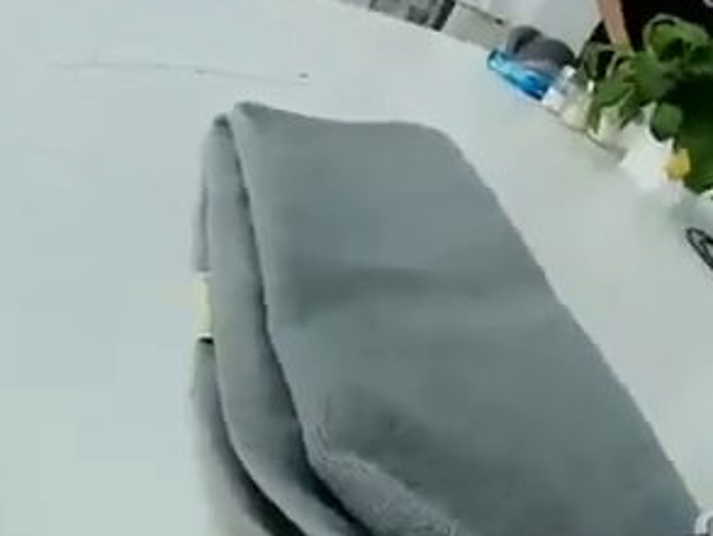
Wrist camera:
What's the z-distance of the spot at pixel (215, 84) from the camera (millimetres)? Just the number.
405
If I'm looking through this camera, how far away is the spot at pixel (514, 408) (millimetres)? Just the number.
188
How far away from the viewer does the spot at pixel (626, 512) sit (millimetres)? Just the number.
155
